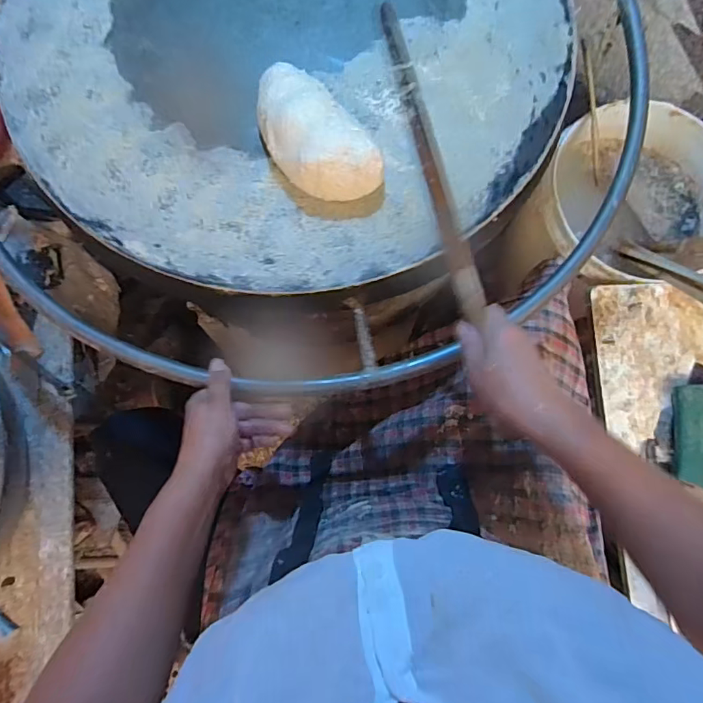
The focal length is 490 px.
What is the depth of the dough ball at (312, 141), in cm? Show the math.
Edges: (262, 75), (372, 194)
Real span ≈ 16.3 cm
Span in the image = √((372 - 262)² + (194 - 75)²) = 162 px
Depth = focal length · real span / span in the image = 490 · 16.3 / 162 = 49.3 cm
